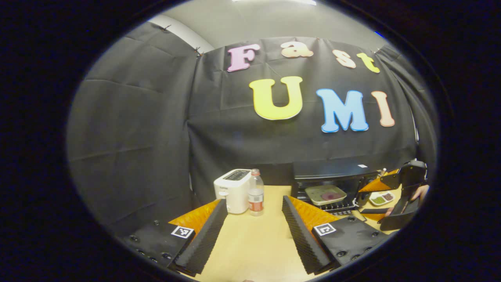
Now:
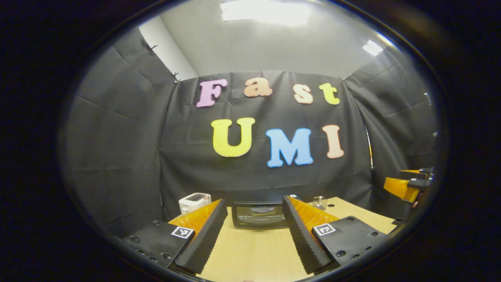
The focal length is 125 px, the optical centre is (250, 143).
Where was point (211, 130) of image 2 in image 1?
[250, 92]
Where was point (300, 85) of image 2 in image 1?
[338, 51]
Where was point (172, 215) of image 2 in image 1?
[204, 201]
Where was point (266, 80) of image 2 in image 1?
[303, 44]
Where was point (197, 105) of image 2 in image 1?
[229, 69]
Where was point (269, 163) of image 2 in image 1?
[323, 128]
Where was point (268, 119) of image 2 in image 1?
[315, 79]
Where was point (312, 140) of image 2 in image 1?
[365, 104]
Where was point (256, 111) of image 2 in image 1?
[300, 71]
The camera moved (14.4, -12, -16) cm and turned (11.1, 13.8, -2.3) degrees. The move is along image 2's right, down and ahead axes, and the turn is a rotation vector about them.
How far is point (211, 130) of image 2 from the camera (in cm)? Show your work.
In image 1: (250, 92)
Lens distortion: too large to triangulate
Estimated depth ≈ 102.0 cm
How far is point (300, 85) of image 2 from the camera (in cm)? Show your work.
In image 1: (338, 51)
Lens distortion: too large to triangulate
Estimated depth ≈ 113.0 cm
